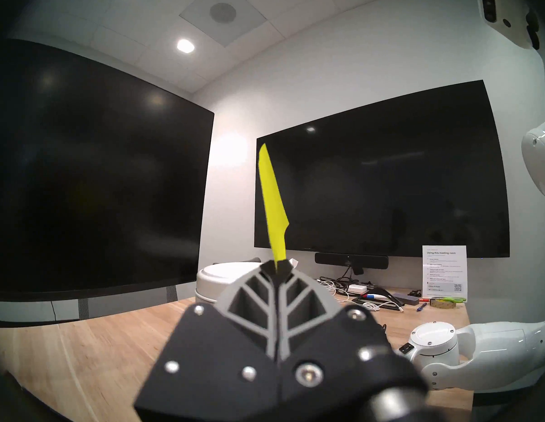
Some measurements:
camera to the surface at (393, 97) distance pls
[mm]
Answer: The surface at (393, 97) sits about 1258 mm away.
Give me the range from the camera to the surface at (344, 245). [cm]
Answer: Its depth is about 138.0 cm.
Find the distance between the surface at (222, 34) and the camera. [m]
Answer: I'd say 2.028 m.
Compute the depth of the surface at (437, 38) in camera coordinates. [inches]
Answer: I'd estimate 45.5 in.
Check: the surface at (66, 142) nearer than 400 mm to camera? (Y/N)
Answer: Y
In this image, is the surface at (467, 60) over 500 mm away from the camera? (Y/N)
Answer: Y
